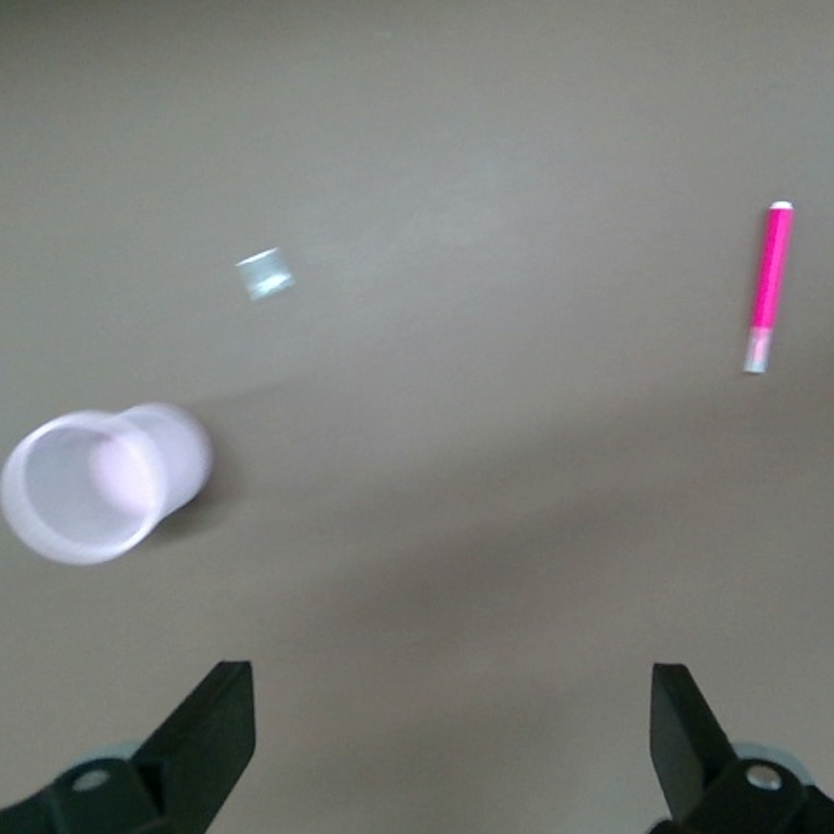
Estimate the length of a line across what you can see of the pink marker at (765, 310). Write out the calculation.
Physical size ≈ 13.1 cm
Opposite edges: (755, 371), (783, 202)
Apparent size = √((783 - 755)² + (371 - 202)²) = 171 px
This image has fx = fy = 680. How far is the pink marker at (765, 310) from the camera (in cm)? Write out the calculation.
Depth = focal length × physical size / apparent size = 680 × 13.1 / 171 = 52.1 cm
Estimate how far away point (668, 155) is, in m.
0.51
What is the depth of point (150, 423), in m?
0.43
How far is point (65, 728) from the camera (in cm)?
53.3
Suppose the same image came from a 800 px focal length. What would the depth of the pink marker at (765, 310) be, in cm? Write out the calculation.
Depth = focal length × physical size / apparent size = 800 × 13.1 / 171 = 61.3 cm
